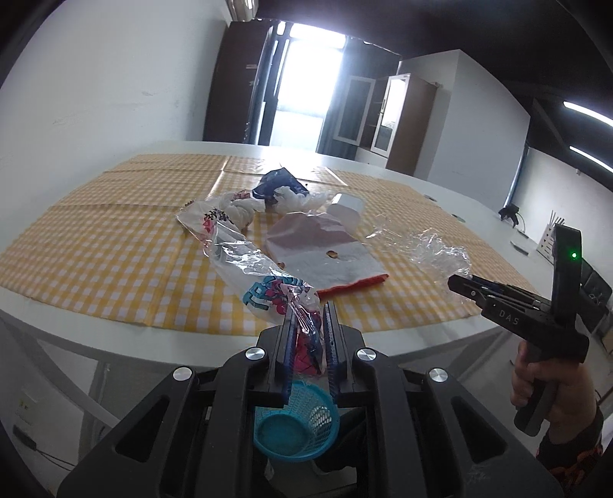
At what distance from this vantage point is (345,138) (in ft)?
10.433

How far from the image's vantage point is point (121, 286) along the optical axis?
0.617 ft

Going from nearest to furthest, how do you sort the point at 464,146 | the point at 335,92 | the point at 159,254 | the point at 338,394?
the point at 338,394, the point at 159,254, the point at 464,146, the point at 335,92

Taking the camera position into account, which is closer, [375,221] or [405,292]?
[405,292]

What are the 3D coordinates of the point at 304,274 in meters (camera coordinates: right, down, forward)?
(-0.007, 0.022, 0.266)

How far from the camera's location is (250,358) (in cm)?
7.6

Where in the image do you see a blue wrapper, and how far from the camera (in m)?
(278, 183), 0.414 m

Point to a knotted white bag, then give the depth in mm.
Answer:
(241, 210), 323 mm

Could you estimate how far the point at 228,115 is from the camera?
2027mm

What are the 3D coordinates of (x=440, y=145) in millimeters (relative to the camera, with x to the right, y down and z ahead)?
(1439, -1202, 2114)

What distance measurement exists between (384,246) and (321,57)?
147.89 inches

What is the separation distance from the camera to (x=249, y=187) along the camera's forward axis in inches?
19.90

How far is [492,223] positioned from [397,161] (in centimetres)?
176.2

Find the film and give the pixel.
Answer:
[437,248]

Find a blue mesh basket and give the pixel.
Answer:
(295, 425)

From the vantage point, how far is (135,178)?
448 millimetres

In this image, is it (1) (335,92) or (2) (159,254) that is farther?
(1) (335,92)

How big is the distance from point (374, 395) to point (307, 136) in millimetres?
3876

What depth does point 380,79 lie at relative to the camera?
2484mm

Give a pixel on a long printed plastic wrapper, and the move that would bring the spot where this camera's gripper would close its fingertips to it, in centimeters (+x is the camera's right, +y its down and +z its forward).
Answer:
[245,264], offset (-4.4, -2.8, 2.9)

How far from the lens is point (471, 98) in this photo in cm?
180.3

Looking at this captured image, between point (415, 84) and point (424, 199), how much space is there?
214.9 cm
